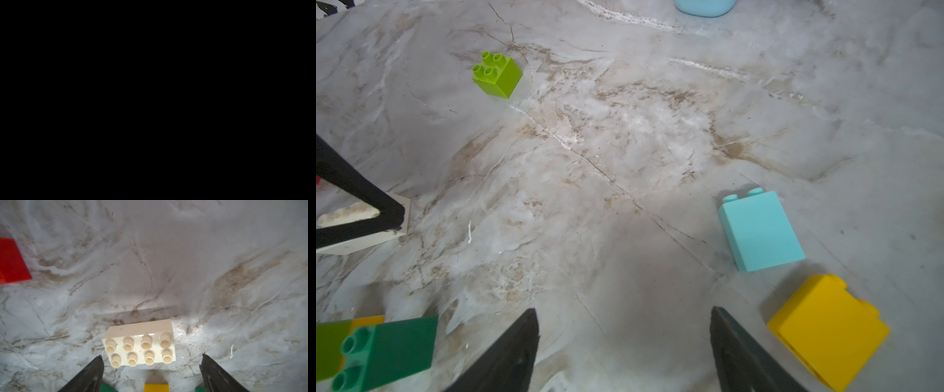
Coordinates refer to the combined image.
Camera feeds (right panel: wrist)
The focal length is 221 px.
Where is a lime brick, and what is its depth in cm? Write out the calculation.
Location: (497, 72)
Endpoints: (485, 92), (506, 56)
Size in pixels = sqrt((506 - 485)^2 + (92 - 56)^2) = 42 px
True size ≈ 3.9 cm
Distance = focal length * true size / size in pixels = 221 * 3.9 / 42 = 20.5 cm
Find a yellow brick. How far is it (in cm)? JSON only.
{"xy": [829, 330], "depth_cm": 10.8}
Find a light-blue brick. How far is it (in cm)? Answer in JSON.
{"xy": [759, 231], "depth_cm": 12.7}
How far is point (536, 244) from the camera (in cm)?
16.7
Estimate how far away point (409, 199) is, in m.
0.204
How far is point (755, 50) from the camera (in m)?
0.186
